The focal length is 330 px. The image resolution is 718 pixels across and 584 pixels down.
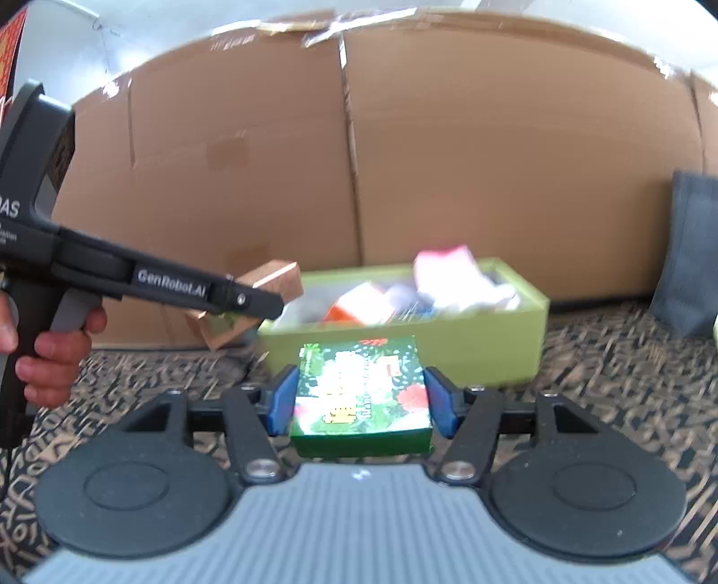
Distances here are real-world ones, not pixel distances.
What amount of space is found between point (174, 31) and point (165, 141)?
1.03m

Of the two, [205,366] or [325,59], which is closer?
[325,59]

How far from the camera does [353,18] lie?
345 millimetres

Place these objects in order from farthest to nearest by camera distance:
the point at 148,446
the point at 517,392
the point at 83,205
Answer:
the point at 83,205
the point at 517,392
the point at 148,446

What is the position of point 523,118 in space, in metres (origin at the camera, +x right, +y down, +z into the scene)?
(0.224, -0.234, 0.372)

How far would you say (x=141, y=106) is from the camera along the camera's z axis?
15.11 inches

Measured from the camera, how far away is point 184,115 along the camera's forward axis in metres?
0.39

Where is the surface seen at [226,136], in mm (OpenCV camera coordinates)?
(-184, -215, 405)

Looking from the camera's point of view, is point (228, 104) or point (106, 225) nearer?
point (228, 104)

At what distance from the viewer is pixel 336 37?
14.03 inches

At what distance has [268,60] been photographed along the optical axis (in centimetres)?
36.9

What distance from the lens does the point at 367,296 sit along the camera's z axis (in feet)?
1.24

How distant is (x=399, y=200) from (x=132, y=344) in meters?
0.53

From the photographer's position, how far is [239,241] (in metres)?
0.46

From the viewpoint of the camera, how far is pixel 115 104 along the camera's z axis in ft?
1.25

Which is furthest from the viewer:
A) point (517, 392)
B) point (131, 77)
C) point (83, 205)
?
point (83, 205)

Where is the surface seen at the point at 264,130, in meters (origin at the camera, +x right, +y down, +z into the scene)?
(-0.128, -0.218, 0.403)

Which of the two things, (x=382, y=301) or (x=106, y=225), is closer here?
(x=382, y=301)

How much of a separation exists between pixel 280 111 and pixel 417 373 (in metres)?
0.41

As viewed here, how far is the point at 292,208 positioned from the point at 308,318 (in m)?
0.15

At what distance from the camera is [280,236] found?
1.484ft

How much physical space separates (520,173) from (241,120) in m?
0.39

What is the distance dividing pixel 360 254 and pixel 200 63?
1.246 feet
